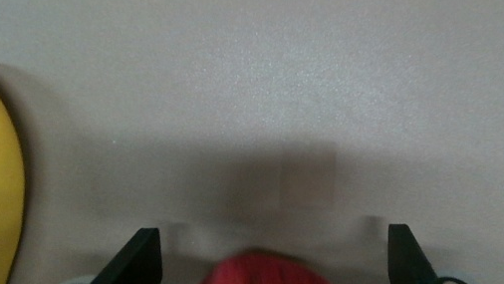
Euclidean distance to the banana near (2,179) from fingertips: 4 inches
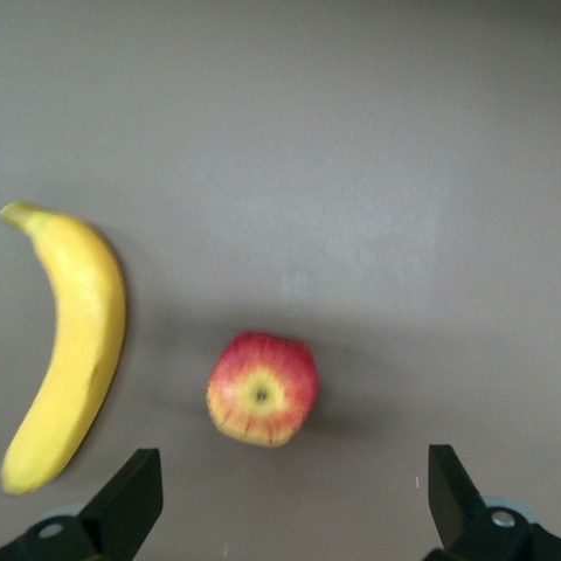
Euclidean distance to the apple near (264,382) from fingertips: 4 inches
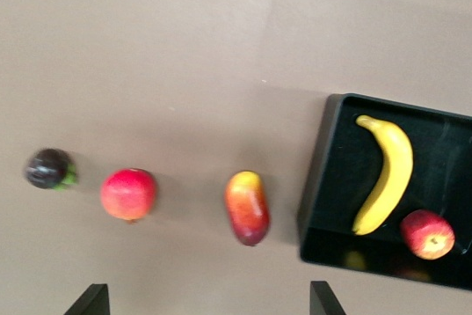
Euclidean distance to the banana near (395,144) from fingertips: 16 inches
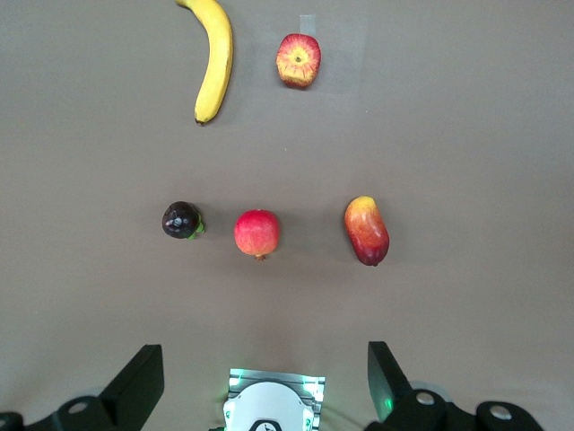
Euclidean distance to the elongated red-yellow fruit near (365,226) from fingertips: 17 inches
